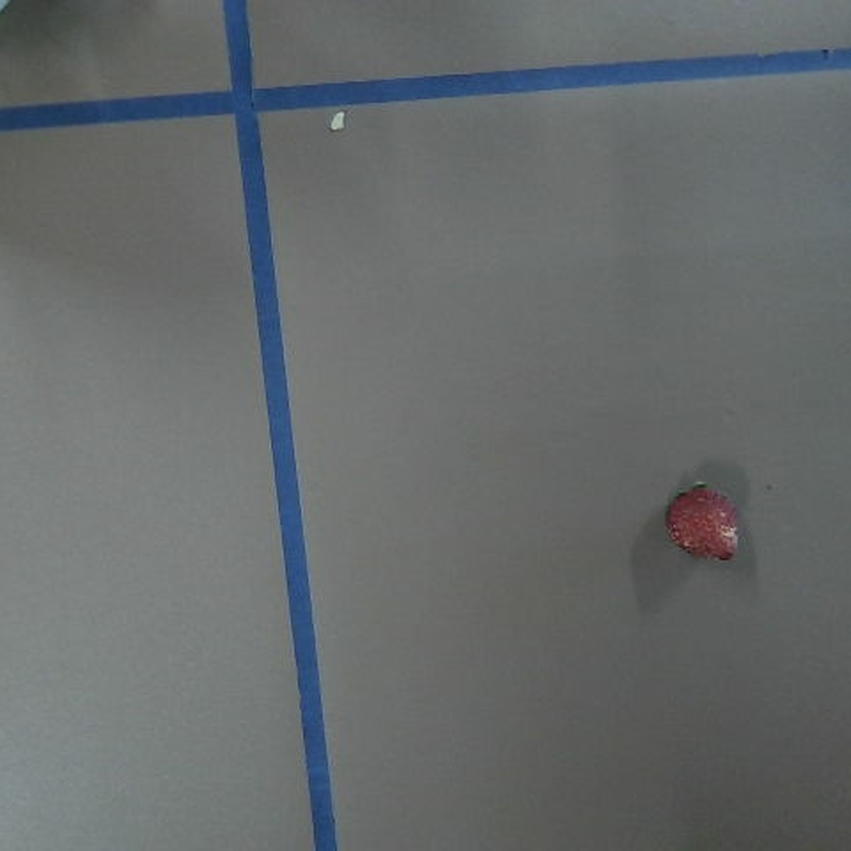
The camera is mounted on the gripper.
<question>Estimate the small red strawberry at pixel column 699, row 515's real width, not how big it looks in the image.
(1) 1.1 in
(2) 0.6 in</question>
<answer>1</answer>
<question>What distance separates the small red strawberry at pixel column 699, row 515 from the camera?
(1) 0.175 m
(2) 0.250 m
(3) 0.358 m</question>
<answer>3</answer>
